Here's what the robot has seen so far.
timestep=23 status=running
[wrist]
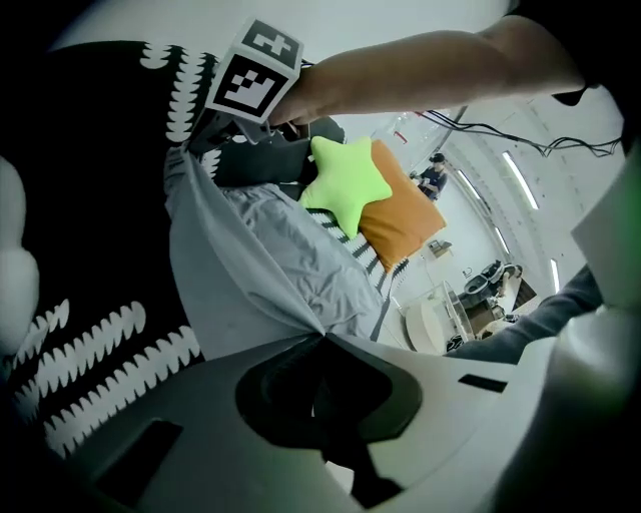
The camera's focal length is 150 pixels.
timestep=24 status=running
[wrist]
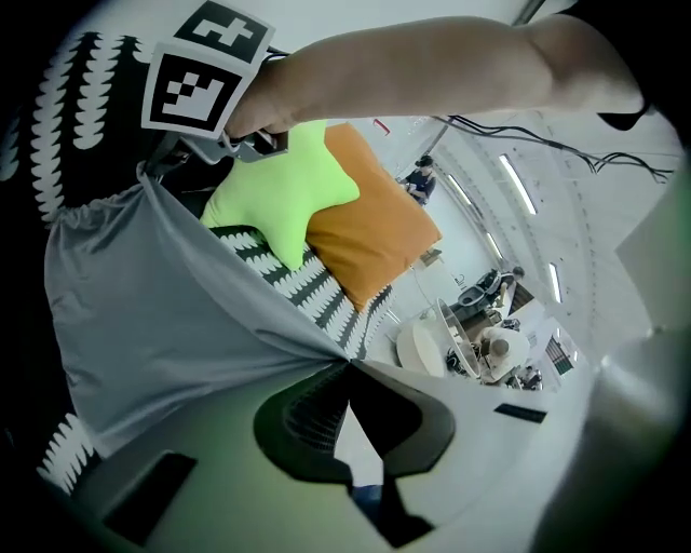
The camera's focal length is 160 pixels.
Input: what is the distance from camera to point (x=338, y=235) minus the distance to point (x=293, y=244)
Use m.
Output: about 0.073 m
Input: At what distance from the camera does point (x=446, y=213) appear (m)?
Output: about 4.348 m
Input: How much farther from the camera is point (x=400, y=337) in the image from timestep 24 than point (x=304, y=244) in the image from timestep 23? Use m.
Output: 0.804 m
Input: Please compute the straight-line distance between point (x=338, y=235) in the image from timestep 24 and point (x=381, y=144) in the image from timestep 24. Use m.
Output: about 0.730 m
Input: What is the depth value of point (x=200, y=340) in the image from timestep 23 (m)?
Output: about 0.152 m
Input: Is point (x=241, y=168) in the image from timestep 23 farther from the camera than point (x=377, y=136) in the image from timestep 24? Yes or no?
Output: no
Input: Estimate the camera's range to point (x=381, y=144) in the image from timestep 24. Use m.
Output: about 0.718 m
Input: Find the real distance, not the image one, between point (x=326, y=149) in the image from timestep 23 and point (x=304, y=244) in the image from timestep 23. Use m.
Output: about 0.355 m
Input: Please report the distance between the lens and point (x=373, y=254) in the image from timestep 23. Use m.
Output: about 0.554 m
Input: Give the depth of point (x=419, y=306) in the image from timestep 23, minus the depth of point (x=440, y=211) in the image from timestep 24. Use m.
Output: -3.268 m
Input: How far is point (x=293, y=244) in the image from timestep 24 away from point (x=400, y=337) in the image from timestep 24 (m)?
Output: about 1.107 m
